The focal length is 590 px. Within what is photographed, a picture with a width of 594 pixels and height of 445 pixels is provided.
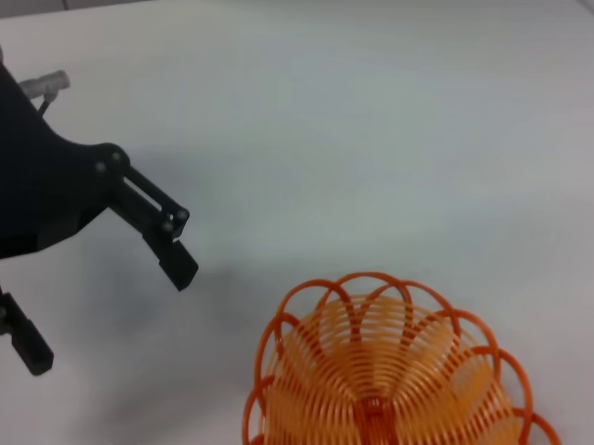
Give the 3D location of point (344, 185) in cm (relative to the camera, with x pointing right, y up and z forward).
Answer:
(3.4, 2.6, 41.6)

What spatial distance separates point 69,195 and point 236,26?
14.81 inches

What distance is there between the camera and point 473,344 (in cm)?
28.8

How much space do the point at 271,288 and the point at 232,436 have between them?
9.3 cm

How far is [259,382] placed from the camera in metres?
0.263

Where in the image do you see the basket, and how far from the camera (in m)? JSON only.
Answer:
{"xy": [301, 376], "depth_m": 0.288}

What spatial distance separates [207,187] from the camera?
0.419 meters

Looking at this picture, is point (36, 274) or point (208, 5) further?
point (208, 5)

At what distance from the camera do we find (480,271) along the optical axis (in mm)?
358

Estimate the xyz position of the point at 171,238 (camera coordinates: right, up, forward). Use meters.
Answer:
(-0.061, -0.008, 0.290)

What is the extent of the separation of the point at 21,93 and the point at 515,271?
0.283 meters

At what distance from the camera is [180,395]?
0.307 metres

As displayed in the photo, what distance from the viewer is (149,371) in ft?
1.044

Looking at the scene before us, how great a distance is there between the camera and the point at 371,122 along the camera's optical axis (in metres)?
0.466

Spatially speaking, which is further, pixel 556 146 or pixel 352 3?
pixel 352 3

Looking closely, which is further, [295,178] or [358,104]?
[358,104]

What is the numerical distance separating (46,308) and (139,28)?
1.106 ft

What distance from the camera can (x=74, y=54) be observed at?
0.555 metres
